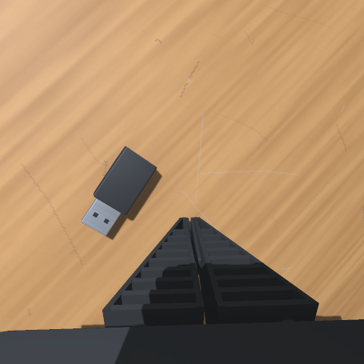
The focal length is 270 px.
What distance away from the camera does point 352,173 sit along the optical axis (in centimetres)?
15.6

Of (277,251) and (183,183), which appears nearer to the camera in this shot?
(183,183)

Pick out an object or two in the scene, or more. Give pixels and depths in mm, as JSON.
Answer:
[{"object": "USB stick", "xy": [118, 190], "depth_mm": 111}]

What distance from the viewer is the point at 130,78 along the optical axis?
114 millimetres

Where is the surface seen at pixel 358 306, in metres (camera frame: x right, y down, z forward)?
(0.107, 0.076, 0.169)

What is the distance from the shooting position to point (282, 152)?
14.1 centimetres

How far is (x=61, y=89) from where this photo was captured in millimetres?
107

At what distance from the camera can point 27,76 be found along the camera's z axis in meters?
0.103

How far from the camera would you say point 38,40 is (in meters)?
0.103

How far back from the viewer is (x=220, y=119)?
129 millimetres

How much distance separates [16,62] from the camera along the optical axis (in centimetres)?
10.1

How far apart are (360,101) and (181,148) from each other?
0.104 metres

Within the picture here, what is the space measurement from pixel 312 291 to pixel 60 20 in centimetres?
18.3

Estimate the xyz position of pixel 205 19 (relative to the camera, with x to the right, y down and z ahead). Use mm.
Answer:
(10, -73, 121)

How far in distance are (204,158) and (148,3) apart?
0.070 metres

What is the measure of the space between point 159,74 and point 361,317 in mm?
184

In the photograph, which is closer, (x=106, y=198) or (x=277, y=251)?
(x=106, y=198)
